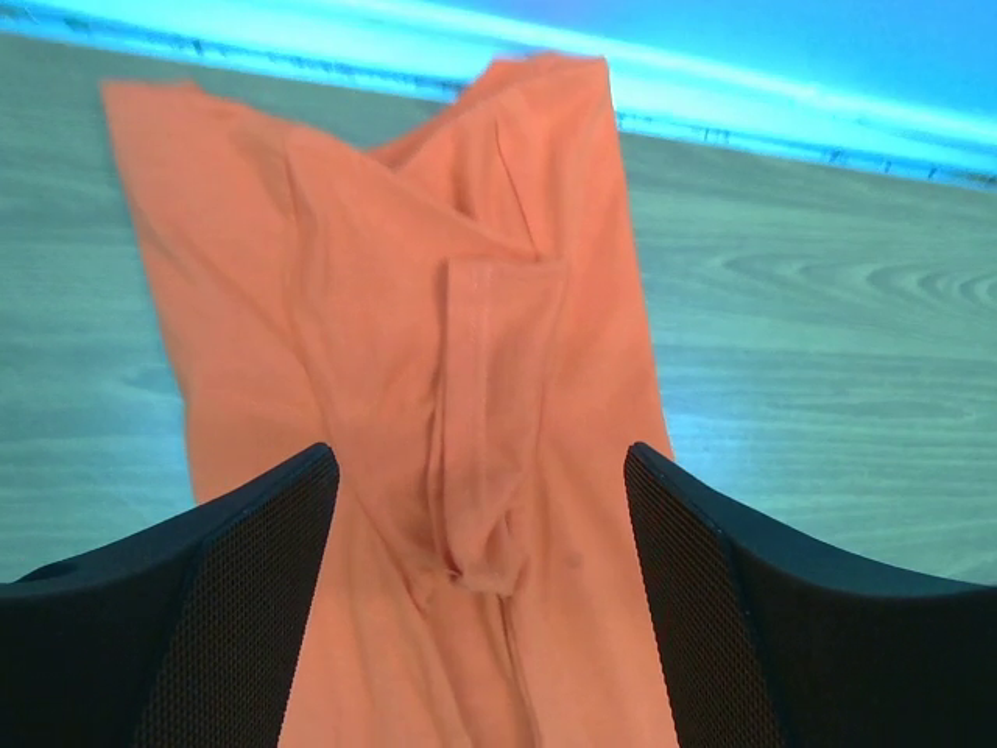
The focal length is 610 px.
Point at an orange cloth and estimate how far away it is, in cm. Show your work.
Location: (421, 303)
Edge pixels: (188, 448), (653, 372)
Span in pixels = √((653 - 188)² + (448 - 372)²) = 471 px
Actual span ≈ 22.0 cm
Distance = focal length × actual span / span in pixels = 610 × 22.0 / 471 = 28.5 cm
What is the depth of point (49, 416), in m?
0.251
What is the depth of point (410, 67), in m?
0.303
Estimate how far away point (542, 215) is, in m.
0.302
